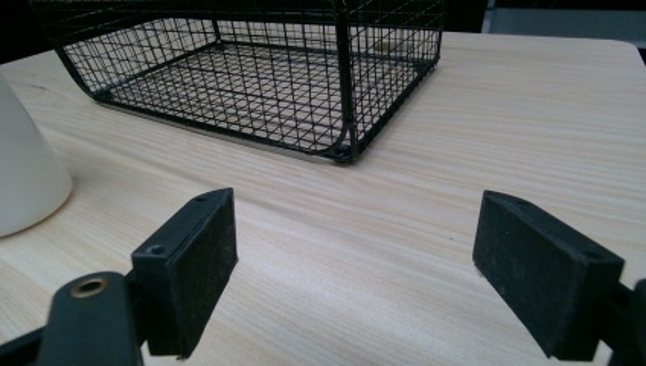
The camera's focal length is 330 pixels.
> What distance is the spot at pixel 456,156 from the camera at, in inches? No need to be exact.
Roughly 9 inches.
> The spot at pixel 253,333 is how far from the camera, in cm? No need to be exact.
14 centimetres, roughly.
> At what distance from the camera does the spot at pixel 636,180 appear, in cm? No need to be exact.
Maybe 19 centimetres.
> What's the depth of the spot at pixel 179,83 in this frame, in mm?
373 millimetres or so.
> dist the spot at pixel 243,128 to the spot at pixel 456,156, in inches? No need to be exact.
7 inches or so.
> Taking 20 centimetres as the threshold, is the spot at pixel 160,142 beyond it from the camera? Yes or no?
Yes.
